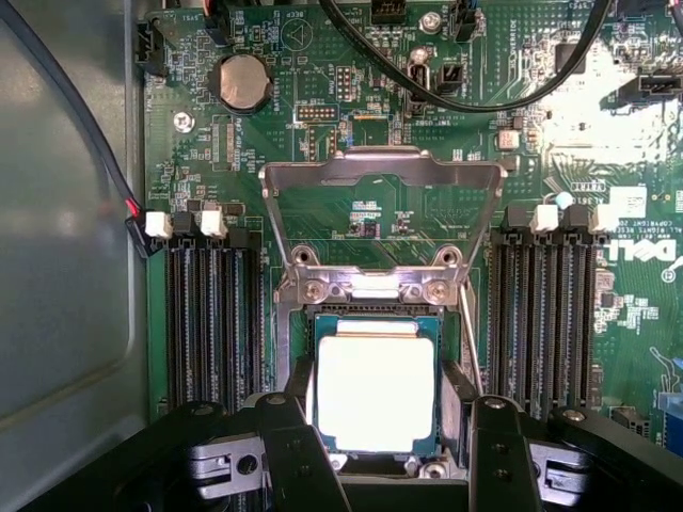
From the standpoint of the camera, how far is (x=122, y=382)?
0.158 m

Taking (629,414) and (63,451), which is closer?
(63,451)

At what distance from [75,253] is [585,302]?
18.0 centimetres

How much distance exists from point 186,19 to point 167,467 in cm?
16.1

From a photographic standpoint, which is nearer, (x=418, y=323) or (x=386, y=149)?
(x=386, y=149)

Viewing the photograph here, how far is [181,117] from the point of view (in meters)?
0.165

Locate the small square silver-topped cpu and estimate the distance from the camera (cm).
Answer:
(376,389), 14.8 cm

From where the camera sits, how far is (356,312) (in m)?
0.162

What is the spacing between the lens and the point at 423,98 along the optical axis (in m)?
0.146

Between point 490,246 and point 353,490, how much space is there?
0.362 ft

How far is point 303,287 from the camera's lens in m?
0.160

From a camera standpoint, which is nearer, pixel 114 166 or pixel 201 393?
pixel 114 166

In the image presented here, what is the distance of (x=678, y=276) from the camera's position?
0.159 metres

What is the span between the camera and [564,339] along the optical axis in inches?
6.29

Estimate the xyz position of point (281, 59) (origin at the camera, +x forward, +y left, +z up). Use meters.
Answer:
(0.163, 0.023, 0.079)

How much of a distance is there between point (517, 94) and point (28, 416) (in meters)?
0.191

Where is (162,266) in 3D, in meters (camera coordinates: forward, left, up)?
(0.166, 0.071, -0.002)

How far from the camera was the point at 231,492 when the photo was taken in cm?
9.7
